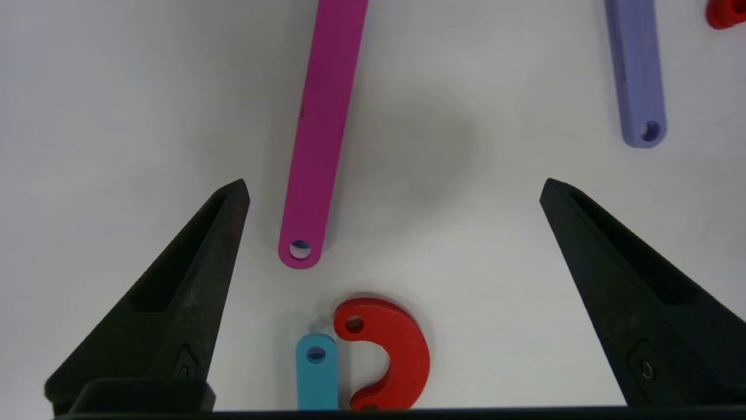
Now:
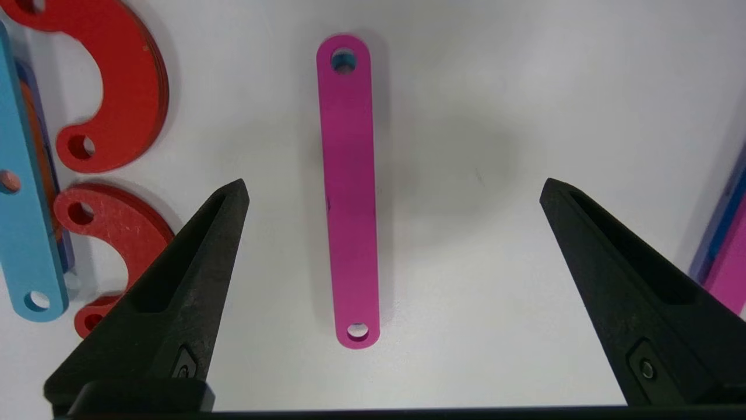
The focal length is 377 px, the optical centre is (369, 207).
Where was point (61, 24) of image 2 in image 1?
[371, 336]
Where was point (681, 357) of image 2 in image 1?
on the gripper
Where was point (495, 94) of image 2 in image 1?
hidden
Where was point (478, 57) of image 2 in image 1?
hidden
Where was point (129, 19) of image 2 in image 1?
[417, 329]
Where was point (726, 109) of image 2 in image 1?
out of view
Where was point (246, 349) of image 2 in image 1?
out of view
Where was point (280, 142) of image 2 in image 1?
[498, 387]
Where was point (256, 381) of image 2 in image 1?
out of view
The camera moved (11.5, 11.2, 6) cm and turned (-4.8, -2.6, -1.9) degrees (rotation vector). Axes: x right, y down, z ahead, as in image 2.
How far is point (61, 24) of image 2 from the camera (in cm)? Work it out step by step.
In image 1: (371, 336)
Lens distortion: small
With the camera's turn undone = (371, 336) rotated by (4.8, 2.6, 1.9) degrees = (384, 302)
Parallax in x = 384 - 61 = 323 px
Pixels from centre = 384 - 369 = 15 px
Depth = (focal length * move right - pixels from centre * move ahead) / parallax = (377 * 11.5 - 15 * 6) / 323 = (4335.5 - 90) / 323 = 4245.5 / 323 = 13.1 cm
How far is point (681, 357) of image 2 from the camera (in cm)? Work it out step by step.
In image 1: it moves with the camera, so can't triangulate
Depth by eye ~ 6.7 cm
